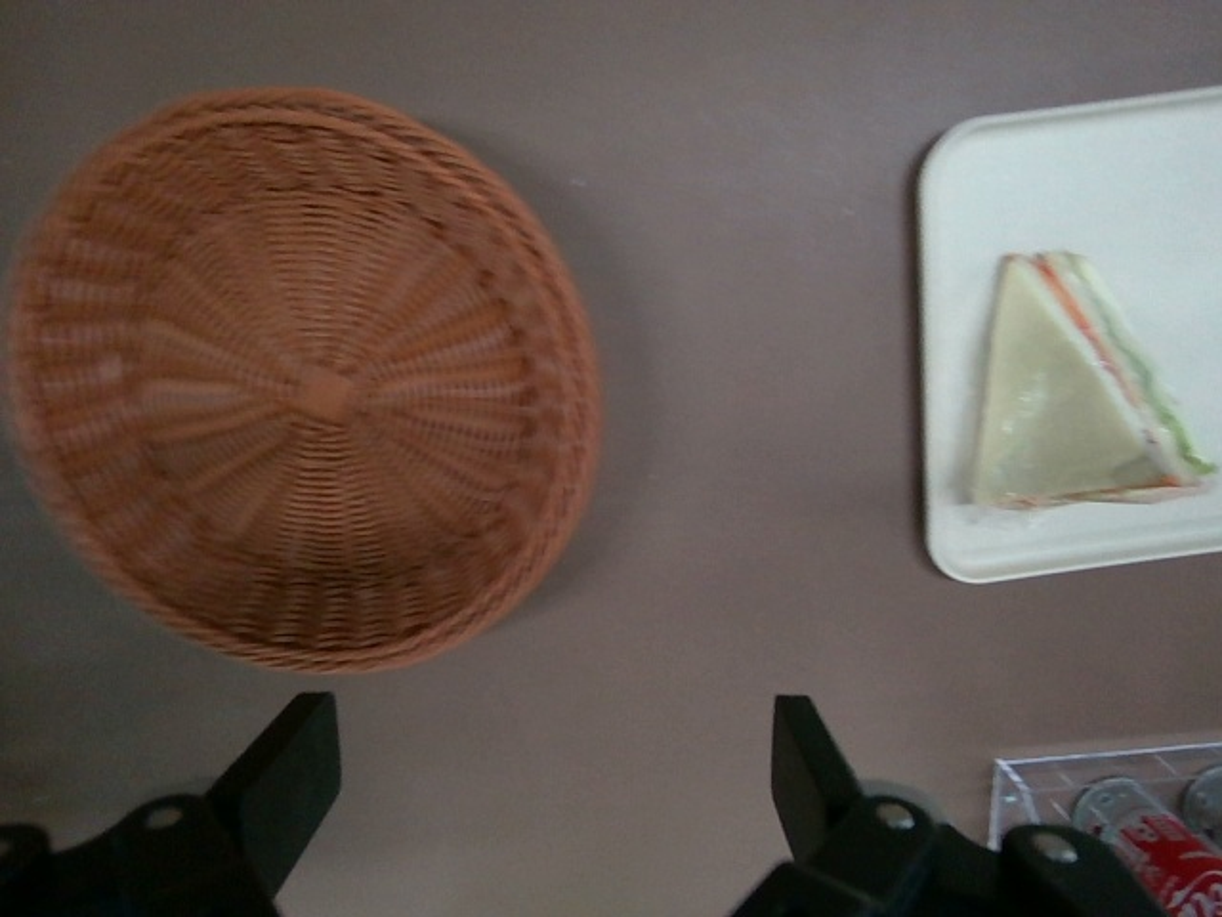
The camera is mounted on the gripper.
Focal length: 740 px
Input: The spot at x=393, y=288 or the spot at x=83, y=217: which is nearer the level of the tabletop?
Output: spot at x=393, y=288
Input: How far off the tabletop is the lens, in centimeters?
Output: 42.1
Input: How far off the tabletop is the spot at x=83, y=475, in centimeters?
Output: 3.8
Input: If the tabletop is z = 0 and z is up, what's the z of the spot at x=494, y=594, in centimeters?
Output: 5.7
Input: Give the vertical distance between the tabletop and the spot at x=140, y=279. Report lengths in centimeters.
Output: 1.6
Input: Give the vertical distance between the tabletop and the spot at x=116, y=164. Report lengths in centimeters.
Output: 5.1
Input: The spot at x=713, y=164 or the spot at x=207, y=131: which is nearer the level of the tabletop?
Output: spot at x=713, y=164
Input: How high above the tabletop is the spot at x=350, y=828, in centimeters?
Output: 0.0
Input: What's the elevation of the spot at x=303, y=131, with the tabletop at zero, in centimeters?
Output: 4.9
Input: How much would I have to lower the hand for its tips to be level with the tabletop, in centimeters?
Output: 27.6
